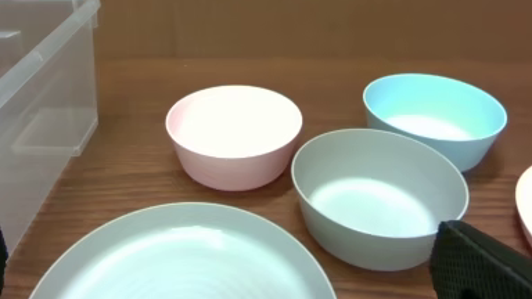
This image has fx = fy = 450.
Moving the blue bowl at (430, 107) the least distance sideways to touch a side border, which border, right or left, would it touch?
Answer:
right
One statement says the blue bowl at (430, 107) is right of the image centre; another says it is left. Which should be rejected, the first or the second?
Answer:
the second
